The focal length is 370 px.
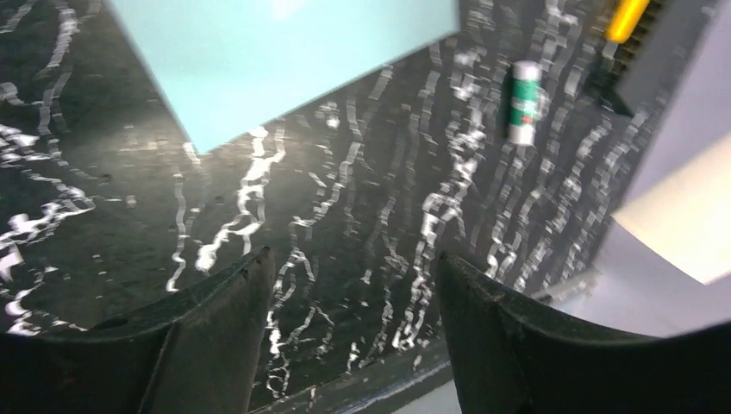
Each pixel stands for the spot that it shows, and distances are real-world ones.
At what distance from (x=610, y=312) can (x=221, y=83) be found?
2.900ft

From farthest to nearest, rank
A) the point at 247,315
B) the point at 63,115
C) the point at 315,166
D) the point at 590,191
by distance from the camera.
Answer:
the point at 590,191 > the point at 315,166 > the point at 63,115 > the point at 247,315

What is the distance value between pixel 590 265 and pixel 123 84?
834 millimetres

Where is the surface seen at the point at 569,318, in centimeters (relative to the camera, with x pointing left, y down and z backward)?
(-4.7, 2.4, -8.2)

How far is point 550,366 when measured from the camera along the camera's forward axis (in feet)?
0.201

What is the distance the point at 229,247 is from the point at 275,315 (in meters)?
0.086

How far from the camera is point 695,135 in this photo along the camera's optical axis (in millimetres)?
627

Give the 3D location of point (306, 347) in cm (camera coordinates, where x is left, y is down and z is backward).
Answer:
(5.1, 13.3, -36.3)

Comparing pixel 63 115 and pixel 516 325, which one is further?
pixel 63 115

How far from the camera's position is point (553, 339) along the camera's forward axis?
6.1 centimetres

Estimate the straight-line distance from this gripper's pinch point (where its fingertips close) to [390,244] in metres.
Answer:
0.221

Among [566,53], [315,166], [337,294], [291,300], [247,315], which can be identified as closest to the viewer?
[247,315]

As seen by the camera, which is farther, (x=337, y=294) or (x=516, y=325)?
(x=337, y=294)

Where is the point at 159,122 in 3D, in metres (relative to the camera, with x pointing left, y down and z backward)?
(0.112, -0.049, -0.208)

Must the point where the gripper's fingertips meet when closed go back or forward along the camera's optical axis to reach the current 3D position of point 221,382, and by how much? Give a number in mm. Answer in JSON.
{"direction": "back", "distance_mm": 54}

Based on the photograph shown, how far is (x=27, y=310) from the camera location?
0.693 feet

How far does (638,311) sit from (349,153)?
0.764 metres

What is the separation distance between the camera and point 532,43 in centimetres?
35.7

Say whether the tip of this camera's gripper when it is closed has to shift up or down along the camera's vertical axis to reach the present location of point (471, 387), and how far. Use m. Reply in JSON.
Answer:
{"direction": "down", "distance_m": 0.031}

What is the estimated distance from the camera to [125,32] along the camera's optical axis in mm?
182

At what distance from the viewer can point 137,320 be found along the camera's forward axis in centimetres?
7.7

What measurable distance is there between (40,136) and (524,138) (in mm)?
391

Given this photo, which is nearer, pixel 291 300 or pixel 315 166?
pixel 315 166

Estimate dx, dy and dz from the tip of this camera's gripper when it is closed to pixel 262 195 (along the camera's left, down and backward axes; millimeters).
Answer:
(66, -28, -115)

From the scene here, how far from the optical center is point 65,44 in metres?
0.172

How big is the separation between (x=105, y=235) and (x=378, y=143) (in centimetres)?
19.9

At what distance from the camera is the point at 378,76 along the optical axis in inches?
10.85
